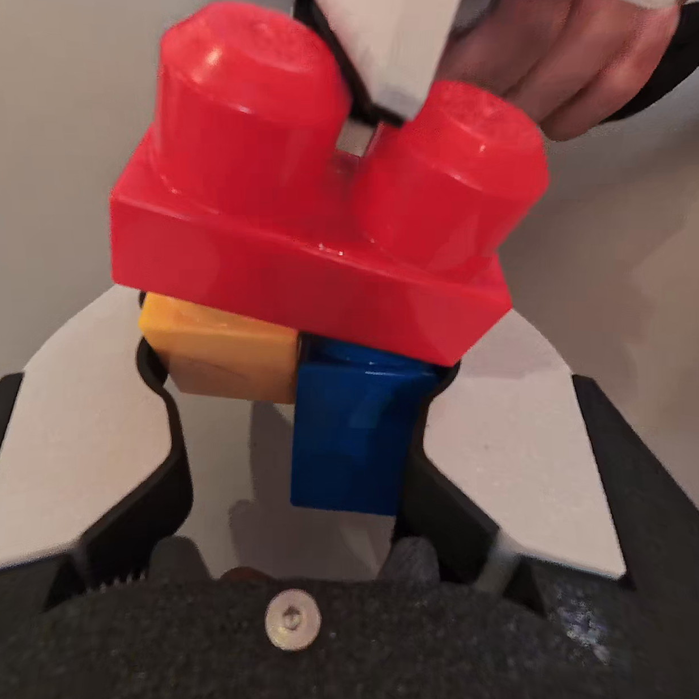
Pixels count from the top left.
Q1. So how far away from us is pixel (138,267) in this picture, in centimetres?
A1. around 7 centimetres

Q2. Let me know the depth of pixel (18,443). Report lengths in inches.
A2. around 3 inches

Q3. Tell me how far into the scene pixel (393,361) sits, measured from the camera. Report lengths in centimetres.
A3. around 9 centimetres

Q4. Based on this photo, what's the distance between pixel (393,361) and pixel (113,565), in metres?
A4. around 0.06 metres

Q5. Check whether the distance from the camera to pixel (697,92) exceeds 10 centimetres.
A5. yes

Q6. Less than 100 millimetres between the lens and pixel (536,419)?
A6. yes

